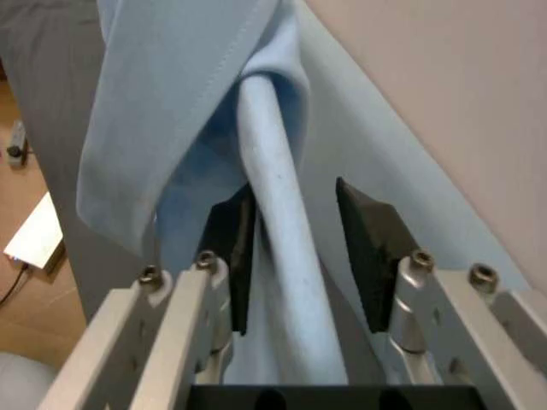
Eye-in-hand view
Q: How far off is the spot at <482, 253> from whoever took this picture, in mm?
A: About 566 millimeters
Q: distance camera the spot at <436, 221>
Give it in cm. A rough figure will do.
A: About 61 centimeters
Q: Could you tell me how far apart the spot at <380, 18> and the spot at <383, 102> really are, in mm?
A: About 138 millimeters
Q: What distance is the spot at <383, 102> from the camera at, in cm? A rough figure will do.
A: About 65 centimeters
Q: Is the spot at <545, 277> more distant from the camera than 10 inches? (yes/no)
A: Yes
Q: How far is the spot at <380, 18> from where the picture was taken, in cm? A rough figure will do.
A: About 62 centimeters
